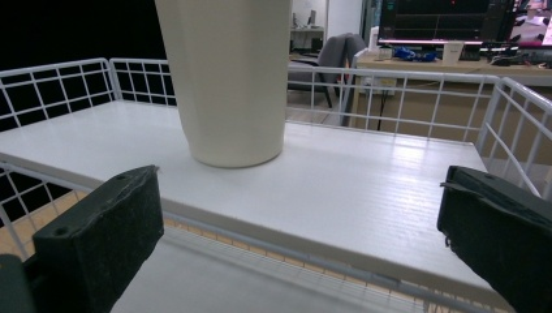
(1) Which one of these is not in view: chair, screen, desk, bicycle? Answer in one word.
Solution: Bicycle
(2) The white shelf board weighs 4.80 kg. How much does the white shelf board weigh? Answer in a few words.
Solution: 4.80 kg
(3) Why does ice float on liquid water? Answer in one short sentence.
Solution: Ice is less dense than liquid water.
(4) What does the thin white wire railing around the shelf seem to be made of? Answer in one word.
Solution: Metal
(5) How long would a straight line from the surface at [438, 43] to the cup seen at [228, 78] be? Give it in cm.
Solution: Roughly 188.6cm in a straight line.
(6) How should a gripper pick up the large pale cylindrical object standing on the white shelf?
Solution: Close gently on opposite sides of it and keep it upright while lifting.
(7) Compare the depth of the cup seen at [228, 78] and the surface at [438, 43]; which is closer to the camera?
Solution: Pretty sure it's the cup seen at [228, 78].
